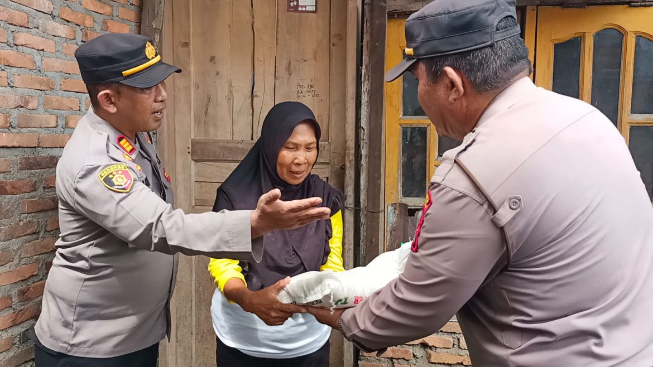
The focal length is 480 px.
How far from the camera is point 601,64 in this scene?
2543 mm

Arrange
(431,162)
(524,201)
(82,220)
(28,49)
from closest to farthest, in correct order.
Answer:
(524,201) < (82,220) < (28,49) < (431,162)

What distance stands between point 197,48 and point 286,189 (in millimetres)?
1327

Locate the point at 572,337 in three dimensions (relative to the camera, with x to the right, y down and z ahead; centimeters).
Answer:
(58, 36, 113)

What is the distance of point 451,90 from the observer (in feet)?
4.21

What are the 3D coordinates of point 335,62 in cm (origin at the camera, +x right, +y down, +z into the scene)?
(5, -71, 283)

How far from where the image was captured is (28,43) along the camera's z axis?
2.14 metres

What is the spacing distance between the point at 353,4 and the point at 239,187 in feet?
4.20

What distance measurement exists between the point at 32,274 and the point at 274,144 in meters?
1.29

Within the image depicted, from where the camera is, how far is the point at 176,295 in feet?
10.3

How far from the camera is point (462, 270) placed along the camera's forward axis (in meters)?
1.14

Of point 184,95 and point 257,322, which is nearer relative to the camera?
point 257,322

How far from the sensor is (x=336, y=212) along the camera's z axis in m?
2.25

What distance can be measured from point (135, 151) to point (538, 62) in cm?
207

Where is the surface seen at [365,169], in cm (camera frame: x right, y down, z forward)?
(22, -8, 272)

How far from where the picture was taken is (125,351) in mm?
1862

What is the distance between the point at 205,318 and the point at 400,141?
1.69m

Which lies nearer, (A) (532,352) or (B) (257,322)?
(A) (532,352)

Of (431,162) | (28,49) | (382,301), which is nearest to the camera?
(382,301)

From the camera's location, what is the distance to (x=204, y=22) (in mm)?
2934

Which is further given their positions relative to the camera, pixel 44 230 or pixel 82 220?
pixel 44 230

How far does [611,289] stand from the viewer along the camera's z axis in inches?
44.6

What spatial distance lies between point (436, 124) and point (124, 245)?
1219 millimetres
